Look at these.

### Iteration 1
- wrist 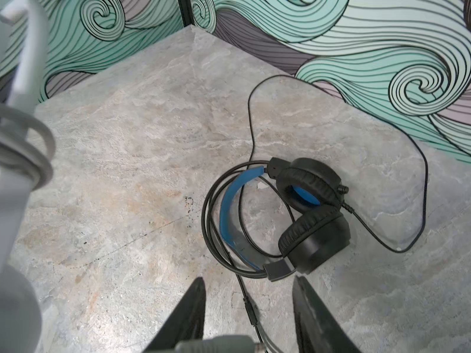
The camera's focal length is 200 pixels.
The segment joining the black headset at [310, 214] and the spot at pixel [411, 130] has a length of 38.5 cm.

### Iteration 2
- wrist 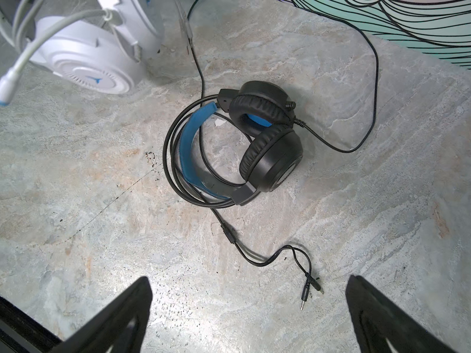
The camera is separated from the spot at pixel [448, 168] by 32.1 cm.
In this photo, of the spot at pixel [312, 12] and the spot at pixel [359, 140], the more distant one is the spot at pixel [312, 12].
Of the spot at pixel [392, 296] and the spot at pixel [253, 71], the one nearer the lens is the spot at pixel [392, 296].
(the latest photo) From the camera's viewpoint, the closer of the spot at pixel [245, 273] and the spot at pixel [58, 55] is the spot at pixel [58, 55].
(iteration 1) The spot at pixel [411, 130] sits 42.7 cm from the camera.
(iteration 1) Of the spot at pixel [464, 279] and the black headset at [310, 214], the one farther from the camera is the spot at pixel [464, 279].
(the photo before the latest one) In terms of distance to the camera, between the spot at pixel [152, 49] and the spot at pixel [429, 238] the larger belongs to the spot at pixel [152, 49].
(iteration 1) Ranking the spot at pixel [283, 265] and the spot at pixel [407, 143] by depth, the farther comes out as the spot at pixel [407, 143].
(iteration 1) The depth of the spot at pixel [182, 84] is 54.3 cm.
